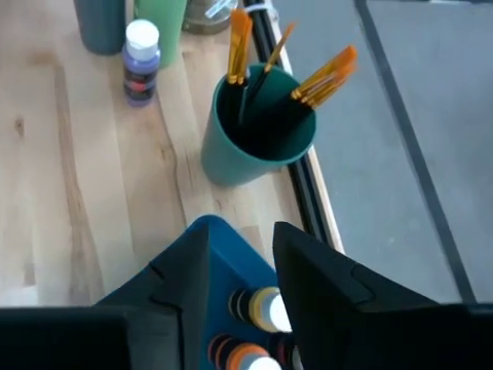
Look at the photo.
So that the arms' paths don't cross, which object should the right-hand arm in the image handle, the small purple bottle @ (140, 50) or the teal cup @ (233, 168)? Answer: The teal cup.
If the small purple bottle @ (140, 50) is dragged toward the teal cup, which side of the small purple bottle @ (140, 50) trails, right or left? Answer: Left.
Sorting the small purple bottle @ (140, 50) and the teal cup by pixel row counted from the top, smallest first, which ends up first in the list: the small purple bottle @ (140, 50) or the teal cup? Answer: The small purple bottle.
